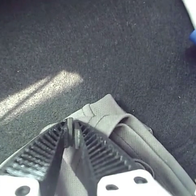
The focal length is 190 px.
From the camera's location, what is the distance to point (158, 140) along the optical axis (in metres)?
0.15

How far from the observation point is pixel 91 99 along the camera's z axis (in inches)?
5.94

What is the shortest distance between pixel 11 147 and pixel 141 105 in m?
0.11

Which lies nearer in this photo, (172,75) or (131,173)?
(131,173)

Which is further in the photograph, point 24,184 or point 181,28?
point 181,28

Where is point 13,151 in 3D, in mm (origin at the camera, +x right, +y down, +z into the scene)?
(-70, 44, 150)

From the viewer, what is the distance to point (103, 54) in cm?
15.3

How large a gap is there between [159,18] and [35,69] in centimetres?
11.0

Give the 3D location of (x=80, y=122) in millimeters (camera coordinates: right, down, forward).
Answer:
(-12, 16, 124)

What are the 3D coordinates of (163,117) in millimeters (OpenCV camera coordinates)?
(53, 16, 154)

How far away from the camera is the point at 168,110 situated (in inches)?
6.09

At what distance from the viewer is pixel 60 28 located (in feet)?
0.50

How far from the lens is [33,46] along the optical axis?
0.497ft

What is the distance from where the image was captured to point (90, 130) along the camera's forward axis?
0.376 ft

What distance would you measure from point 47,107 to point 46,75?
0.03 metres

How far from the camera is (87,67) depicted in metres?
0.15

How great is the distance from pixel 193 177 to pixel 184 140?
3.0 centimetres

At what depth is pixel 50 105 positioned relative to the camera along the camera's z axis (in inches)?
5.96

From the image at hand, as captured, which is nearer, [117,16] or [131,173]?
[131,173]

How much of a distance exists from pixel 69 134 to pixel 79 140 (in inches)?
0.41

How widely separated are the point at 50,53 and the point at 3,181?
0.11 meters
